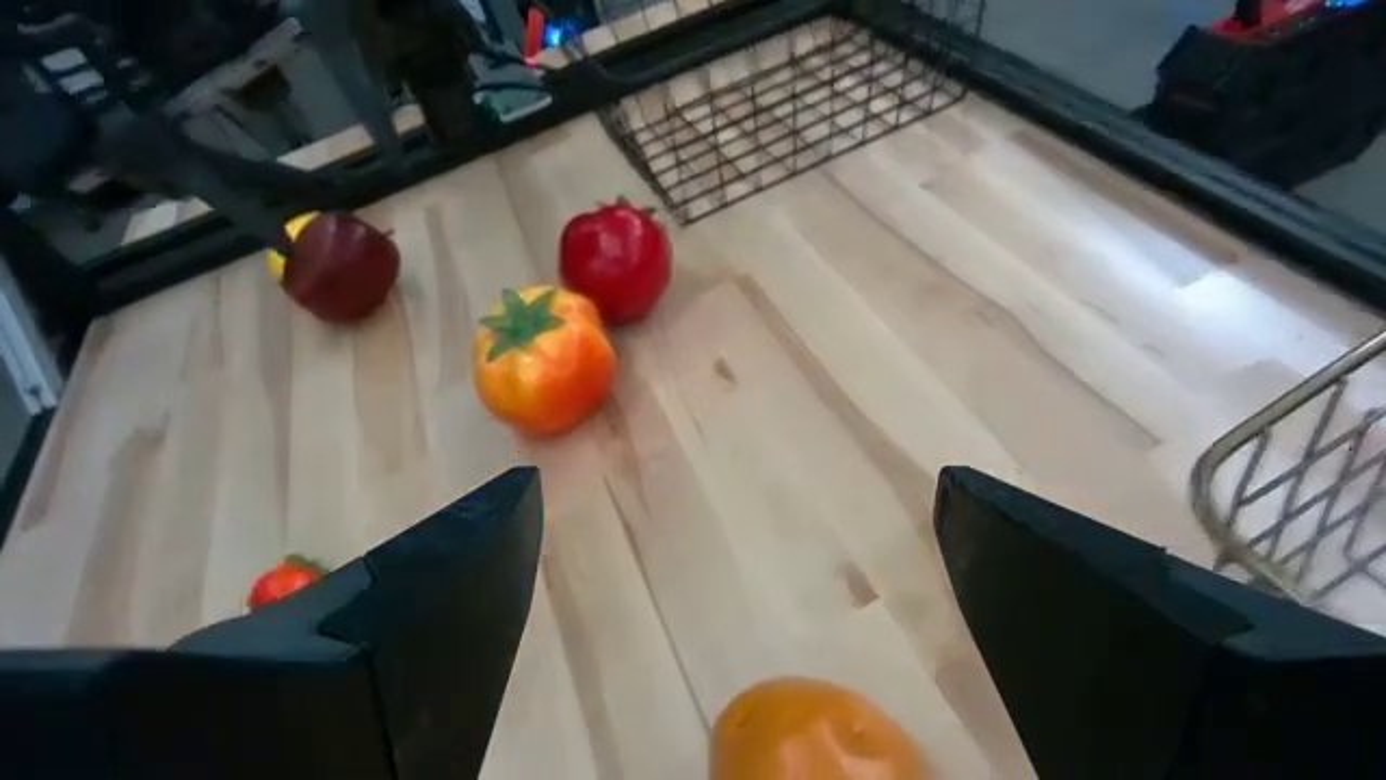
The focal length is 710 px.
[request] Am I right that the orange vegetable at 542,349 is wider than 3.1 centimetres?
1. No
2. Yes
[reply] 2
[request] If I'm looking through this camera, how far away is the orange vegetable at 542,349?
1. 17.2 centimetres
2. 8.3 centimetres
3. 35.3 centimetres
4. 72.7 centimetres
[reply] 3
